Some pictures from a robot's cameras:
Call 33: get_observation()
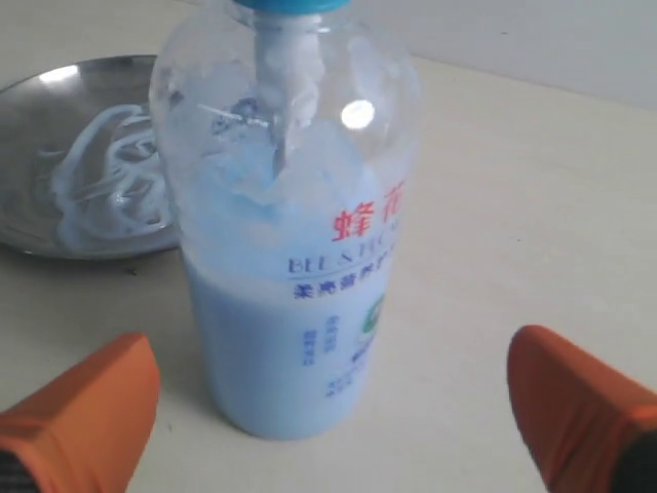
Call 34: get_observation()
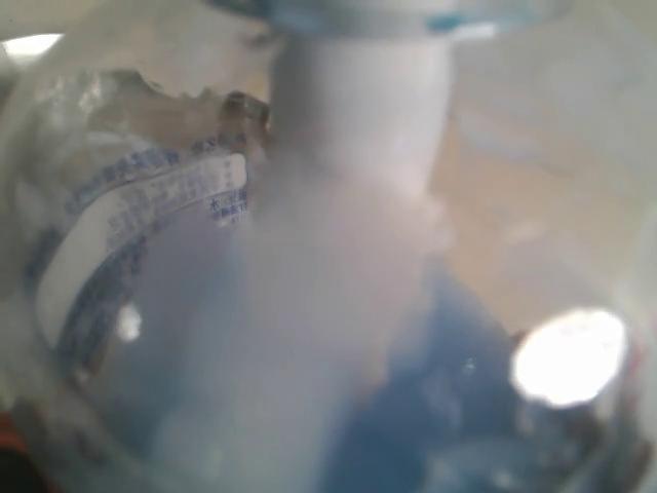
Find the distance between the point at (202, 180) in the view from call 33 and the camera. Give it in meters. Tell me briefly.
Somewhere near 0.150 m.
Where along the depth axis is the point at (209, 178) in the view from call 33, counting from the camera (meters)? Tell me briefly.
Approximately 0.148 m.
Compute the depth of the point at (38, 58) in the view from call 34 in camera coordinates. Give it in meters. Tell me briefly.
0.315 m.
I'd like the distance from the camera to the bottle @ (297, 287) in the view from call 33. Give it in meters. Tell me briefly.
It's about 0.164 m away.
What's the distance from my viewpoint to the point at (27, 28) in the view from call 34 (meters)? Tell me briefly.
Roughly 0.340 m.
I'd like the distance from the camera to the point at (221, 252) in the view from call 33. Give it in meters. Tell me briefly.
It's about 0.162 m away.
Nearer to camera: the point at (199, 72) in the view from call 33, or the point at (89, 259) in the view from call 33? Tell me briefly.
Looks like the point at (199, 72) in the view from call 33.
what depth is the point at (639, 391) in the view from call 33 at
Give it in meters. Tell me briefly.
It's 0.082 m away.
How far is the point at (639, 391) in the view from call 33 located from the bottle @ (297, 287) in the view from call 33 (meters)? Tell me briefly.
That's roughly 0.102 m.
